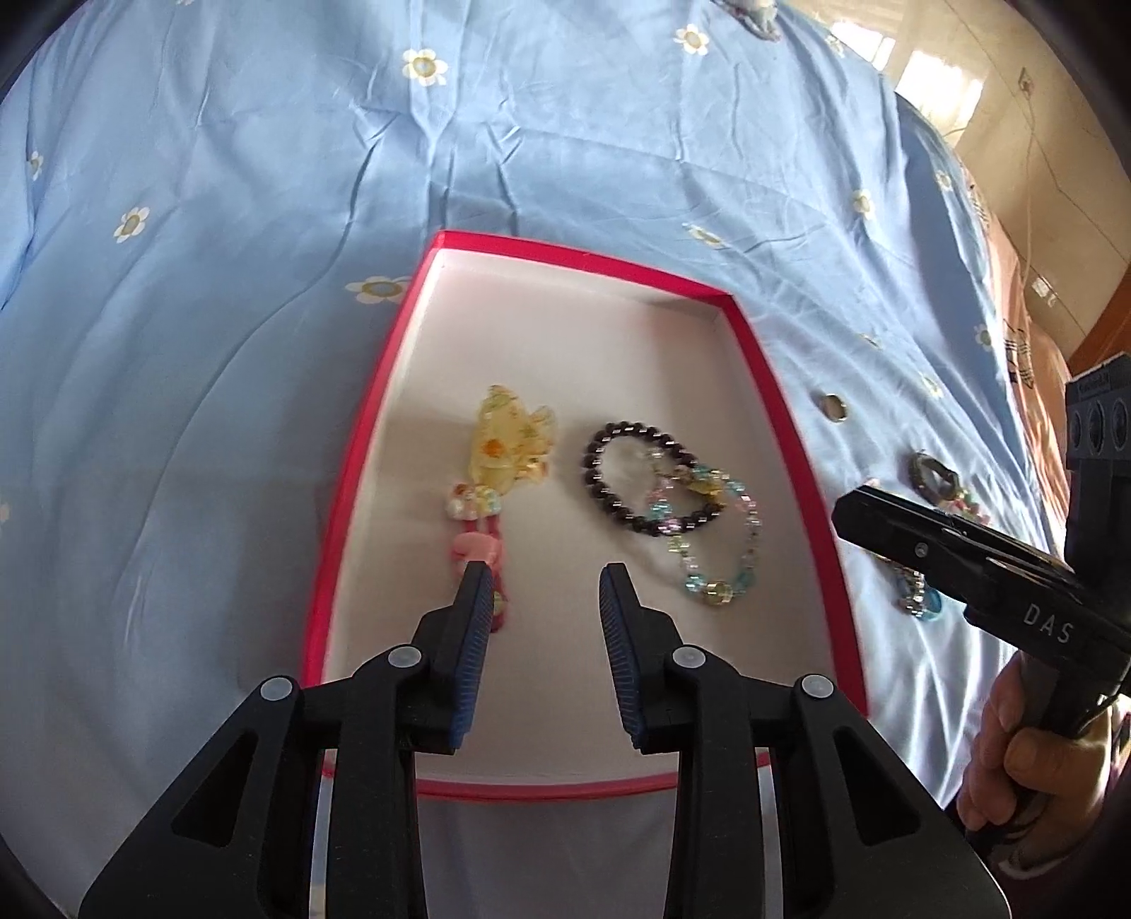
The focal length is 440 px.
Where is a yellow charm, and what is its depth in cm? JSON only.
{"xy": [512, 442], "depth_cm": 17.2}
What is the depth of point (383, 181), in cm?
30.8
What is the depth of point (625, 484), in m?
0.199
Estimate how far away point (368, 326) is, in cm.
21.5
